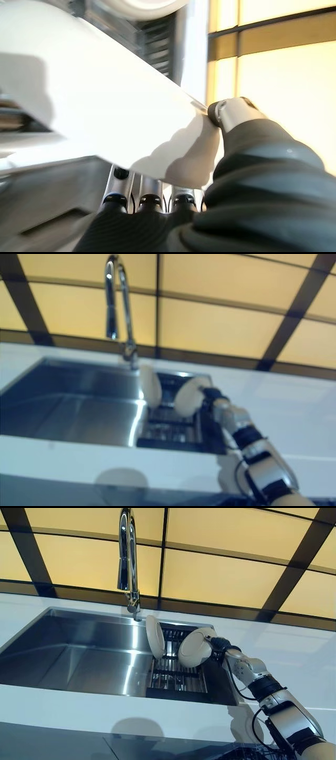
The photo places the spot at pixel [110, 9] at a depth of 227 millimeters.
